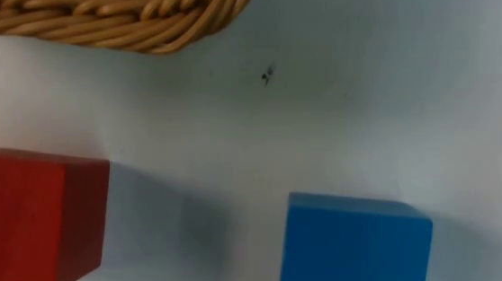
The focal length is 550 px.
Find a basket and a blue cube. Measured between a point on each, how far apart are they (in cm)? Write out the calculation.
Basket: pixel (112, 13), depth ≈ 17.5 cm
Blue cube: pixel (354, 272), depth ≈ 19.2 cm
Gap in the image plane ≈ 11.7 cm
Depth gap = 19.2 - 17.5 = 1.7 cm
Total distance = √(gap in the image plane² + depth gap²) = √(11.7² + 1.7²) = 11.8 cm
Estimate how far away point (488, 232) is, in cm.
23.5
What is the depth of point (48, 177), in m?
0.200
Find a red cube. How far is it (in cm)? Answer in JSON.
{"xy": [27, 219], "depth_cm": 20.1}
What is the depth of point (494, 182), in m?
0.233
